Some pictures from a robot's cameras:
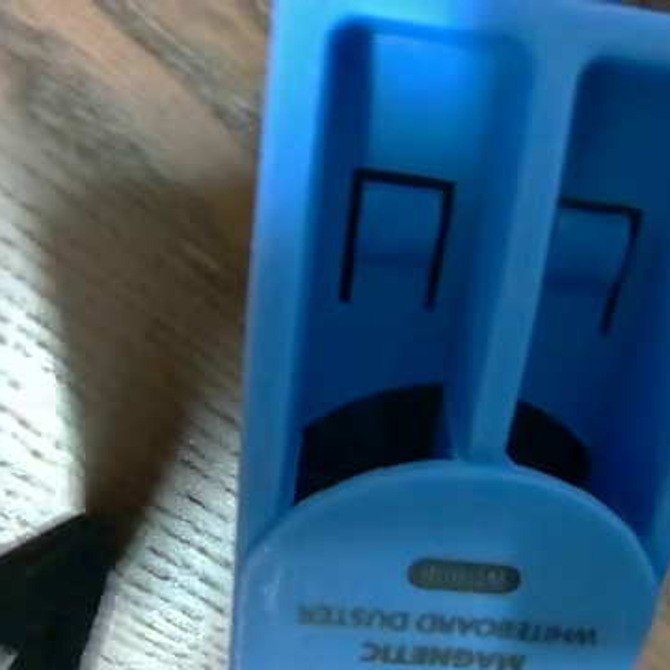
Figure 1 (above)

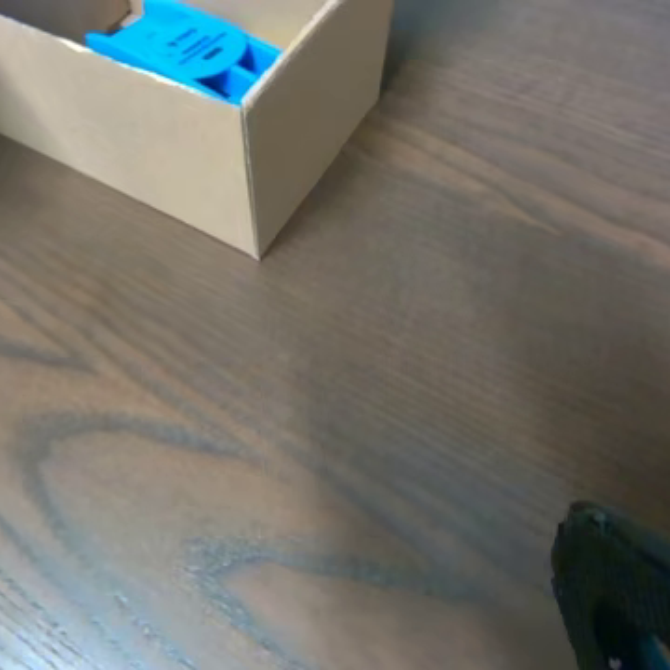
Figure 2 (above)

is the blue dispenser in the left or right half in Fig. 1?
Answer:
right
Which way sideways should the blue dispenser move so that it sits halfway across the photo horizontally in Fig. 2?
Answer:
right
